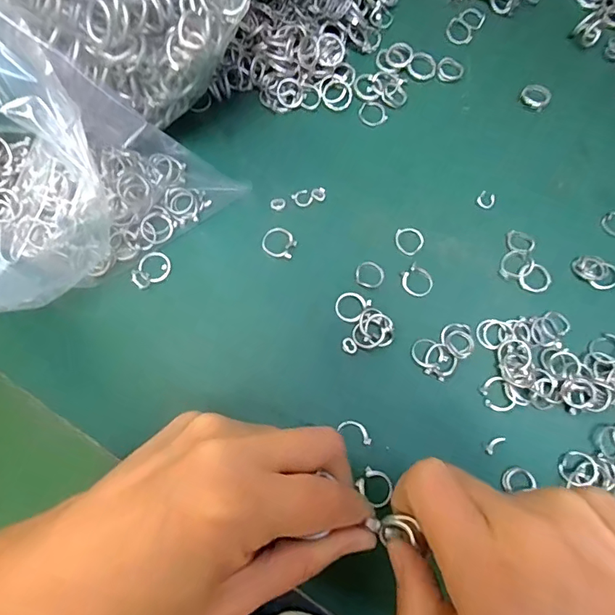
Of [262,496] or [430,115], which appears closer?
[262,496]

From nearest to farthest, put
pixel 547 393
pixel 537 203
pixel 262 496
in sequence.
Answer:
pixel 262 496 → pixel 547 393 → pixel 537 203

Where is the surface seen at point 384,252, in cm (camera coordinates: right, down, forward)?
(5.6, -4.1, 35.1)

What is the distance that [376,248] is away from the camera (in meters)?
0.352

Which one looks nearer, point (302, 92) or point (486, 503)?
point (486, 503)

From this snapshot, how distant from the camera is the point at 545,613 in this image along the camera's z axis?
0.432 ft

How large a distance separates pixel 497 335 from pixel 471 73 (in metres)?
0.222

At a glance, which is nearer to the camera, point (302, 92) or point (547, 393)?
point (547, 393)

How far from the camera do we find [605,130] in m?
0.383

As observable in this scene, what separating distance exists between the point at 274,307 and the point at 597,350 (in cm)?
22.8

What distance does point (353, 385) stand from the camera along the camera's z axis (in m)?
0.327

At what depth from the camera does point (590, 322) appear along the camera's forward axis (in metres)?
0.342

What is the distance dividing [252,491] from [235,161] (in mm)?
284

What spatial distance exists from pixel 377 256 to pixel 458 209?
0.075 meters

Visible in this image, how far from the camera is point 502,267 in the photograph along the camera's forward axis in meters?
0.352

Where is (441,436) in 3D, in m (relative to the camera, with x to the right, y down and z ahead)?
(0.089, 0.086, 0.318)

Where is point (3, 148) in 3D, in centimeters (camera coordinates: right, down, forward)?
(-20.1, -10.5, 31.6)

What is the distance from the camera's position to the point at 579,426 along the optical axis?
322 mm

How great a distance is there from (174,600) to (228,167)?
296 millimetres

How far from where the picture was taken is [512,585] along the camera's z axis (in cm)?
13.6

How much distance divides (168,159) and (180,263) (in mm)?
77

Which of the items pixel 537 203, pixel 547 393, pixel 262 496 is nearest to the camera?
pixel 262 496

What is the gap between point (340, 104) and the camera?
384mm
